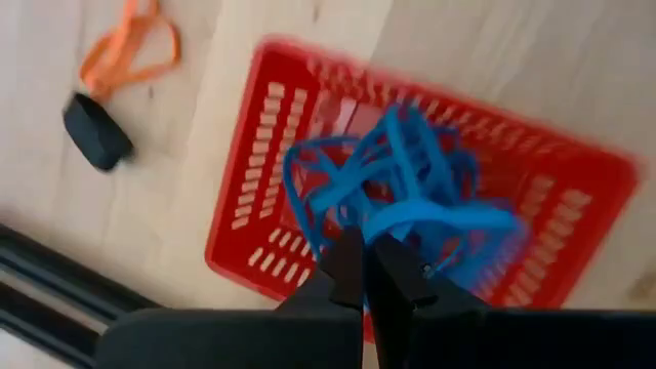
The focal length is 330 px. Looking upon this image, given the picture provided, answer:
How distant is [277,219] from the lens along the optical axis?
207 mm

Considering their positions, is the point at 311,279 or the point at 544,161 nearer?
the point at 311,279

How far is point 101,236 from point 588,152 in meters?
0.301

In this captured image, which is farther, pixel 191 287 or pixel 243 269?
pixel 191 287

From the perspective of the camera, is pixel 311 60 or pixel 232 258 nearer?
pixel 311 60

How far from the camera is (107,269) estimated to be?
25.6cm

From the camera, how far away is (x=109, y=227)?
246 millimetres

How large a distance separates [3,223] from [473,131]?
1.177 feet

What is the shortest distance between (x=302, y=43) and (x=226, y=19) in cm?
5.0

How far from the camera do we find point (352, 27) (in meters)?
0.179

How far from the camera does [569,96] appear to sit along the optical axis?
0.165m

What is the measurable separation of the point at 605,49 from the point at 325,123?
142mm

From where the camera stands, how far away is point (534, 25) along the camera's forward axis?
0.161 metres

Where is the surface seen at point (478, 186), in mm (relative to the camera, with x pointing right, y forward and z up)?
(79, 178, 1)

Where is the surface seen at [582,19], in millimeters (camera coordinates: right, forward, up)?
(120, 157, 80)

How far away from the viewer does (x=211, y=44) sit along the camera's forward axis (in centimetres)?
19.8

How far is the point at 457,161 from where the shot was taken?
17.0 cm

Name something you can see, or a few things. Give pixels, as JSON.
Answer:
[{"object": "blue rubber band", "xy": [450, 217]}]
